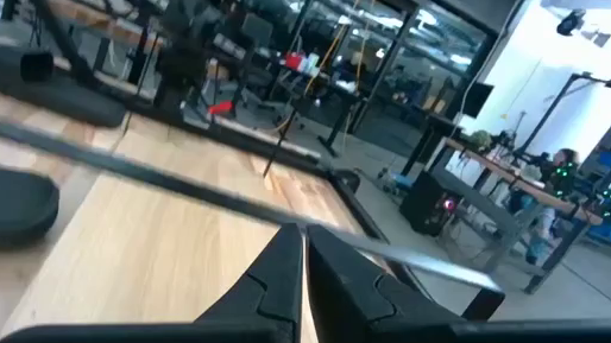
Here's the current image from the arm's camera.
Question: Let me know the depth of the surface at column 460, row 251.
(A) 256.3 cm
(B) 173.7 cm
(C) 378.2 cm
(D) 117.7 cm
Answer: (C)

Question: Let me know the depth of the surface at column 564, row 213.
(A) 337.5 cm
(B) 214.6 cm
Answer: (A)

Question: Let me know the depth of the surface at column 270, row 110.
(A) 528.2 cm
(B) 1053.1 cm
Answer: (A)

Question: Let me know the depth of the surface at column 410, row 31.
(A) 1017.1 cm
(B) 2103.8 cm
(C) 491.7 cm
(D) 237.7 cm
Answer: (C)

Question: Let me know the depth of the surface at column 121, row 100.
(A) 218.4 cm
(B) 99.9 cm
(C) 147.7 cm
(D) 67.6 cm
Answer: (D)

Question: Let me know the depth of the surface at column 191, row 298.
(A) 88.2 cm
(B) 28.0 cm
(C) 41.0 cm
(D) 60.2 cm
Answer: (B)

